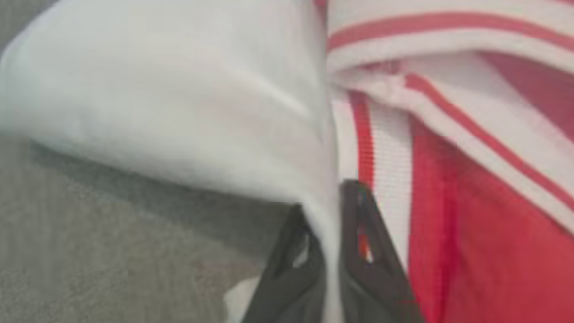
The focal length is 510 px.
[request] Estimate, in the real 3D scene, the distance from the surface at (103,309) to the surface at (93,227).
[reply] 0.023 meters
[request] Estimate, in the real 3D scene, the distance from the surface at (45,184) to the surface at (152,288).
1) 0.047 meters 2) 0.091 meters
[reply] 1
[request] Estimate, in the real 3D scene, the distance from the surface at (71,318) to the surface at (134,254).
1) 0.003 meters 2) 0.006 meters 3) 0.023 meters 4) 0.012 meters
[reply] 3
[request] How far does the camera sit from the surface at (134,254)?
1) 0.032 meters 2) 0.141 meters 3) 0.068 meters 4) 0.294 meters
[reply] 2
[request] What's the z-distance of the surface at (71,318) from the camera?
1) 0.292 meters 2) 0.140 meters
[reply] 2
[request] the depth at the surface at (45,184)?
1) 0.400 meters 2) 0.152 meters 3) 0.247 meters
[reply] 2
